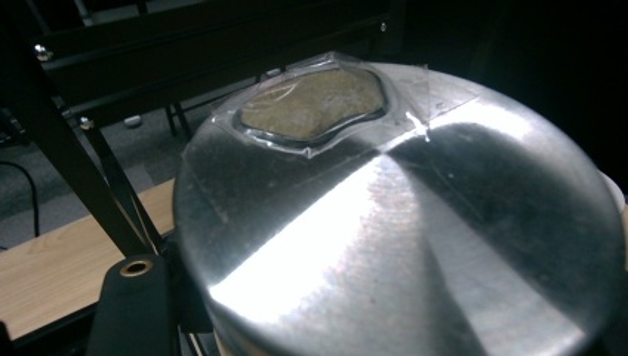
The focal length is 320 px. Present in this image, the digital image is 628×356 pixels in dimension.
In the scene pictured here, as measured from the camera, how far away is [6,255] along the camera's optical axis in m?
0.343

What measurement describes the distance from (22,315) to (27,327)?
0.051ft

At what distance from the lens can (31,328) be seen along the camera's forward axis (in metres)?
0.292

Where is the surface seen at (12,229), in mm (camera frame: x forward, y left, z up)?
(1078, 1018, -171)

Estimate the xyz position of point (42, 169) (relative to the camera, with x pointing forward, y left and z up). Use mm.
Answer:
(1267, 1082, 34)

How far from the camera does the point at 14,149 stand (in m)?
1.358

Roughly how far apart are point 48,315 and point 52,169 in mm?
1260

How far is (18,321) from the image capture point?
29.6 centimetres

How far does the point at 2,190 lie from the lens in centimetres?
119.6

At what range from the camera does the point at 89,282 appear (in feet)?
1.057

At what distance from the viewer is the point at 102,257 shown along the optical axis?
34.2 cm

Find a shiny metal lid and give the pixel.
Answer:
(413, 245)

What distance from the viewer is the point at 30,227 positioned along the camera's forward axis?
1081mm
